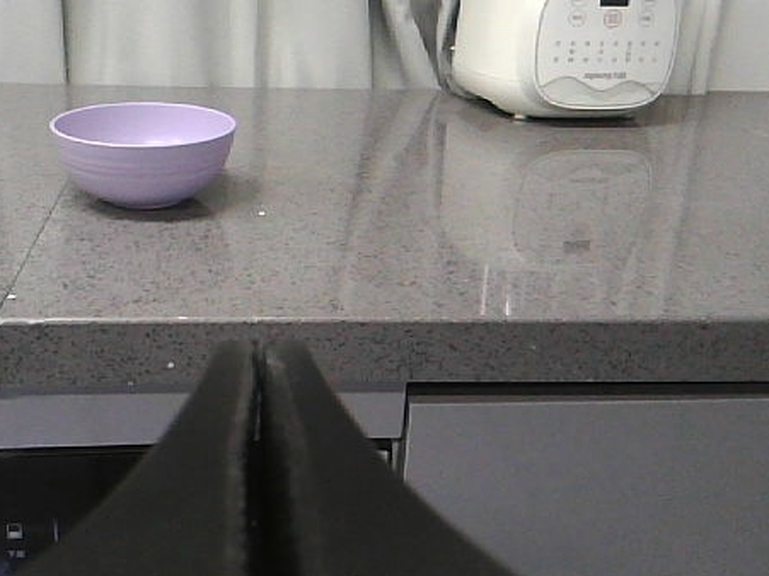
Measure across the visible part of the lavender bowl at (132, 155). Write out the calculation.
Actual size ≈ 11.6 cm
Edges: (60, 155), (227, 155)
Size in the image = 227 - 60 = 167 px
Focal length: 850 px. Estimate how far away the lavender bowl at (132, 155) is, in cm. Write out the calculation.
Distance from the camera = focal length · actual size / size in the image = 850 · 11.6 / 167 = 59.0 cm
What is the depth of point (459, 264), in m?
0.535
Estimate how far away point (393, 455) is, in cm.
51.3
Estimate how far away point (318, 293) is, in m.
0.488
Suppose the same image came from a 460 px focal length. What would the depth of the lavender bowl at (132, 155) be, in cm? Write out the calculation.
Distance from the camera = focal length · actual size / size in the image = 460 · 11.6 / 167 = 32.0 cm
